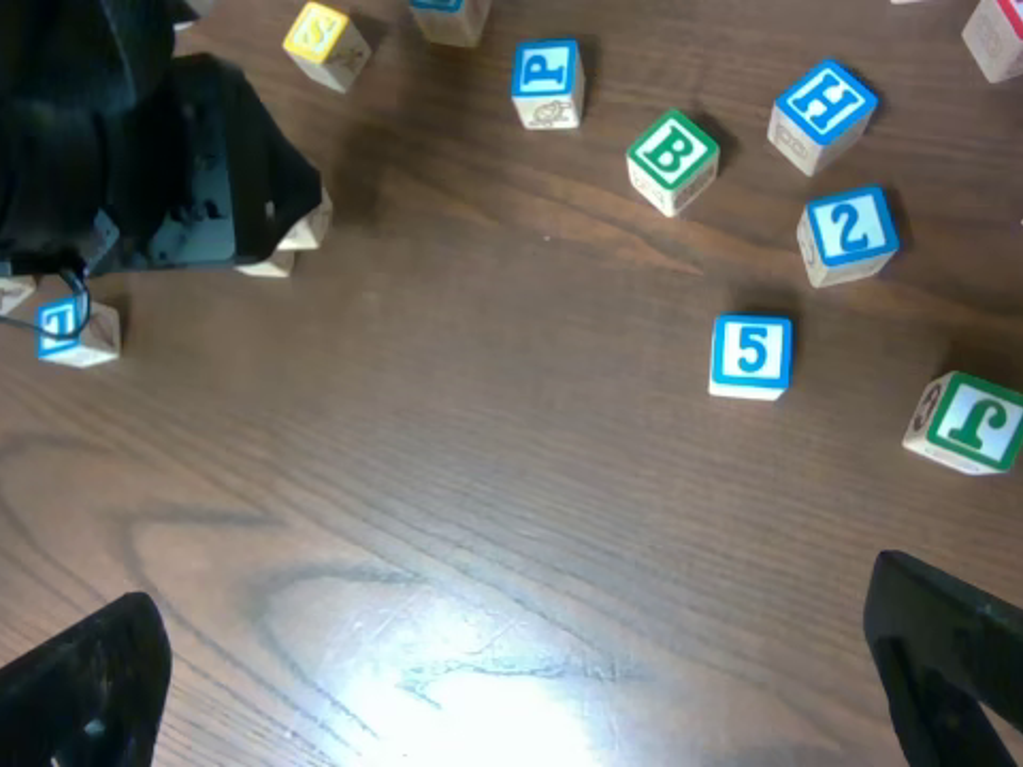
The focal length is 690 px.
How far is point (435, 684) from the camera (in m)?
0.322
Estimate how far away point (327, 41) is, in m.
0.363
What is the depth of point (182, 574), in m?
0.369
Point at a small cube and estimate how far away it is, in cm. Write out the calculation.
Location: (751, 339)
Edges: (748, 397), (754, 316)
Apparent size = √((754 − 748)² + (397 − 316)²) = 81 px
Actual size ≈ 3.3 cm
Distance = focal length × actual size ÷ apparent size = 690 × 3.3 ÷ 81 = 28.1 cm
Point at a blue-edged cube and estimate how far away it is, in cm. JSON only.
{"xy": [827, 105], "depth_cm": 28.9}
